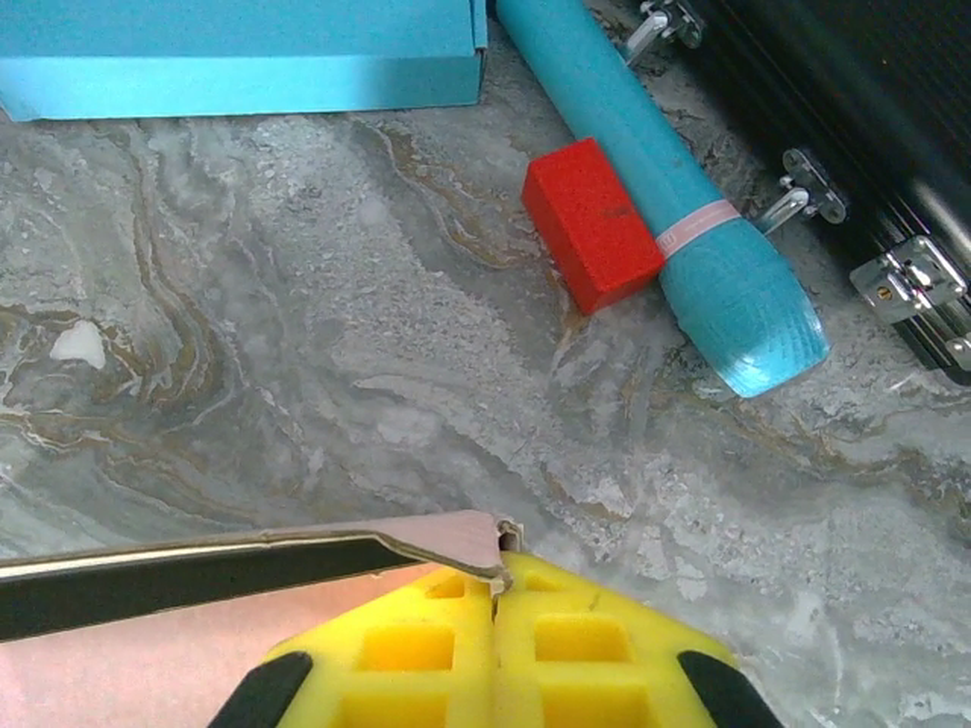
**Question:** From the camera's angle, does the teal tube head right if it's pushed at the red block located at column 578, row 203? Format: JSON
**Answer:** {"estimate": "no"}

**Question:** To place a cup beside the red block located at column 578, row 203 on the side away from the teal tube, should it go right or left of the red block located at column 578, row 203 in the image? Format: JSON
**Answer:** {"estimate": "left"}

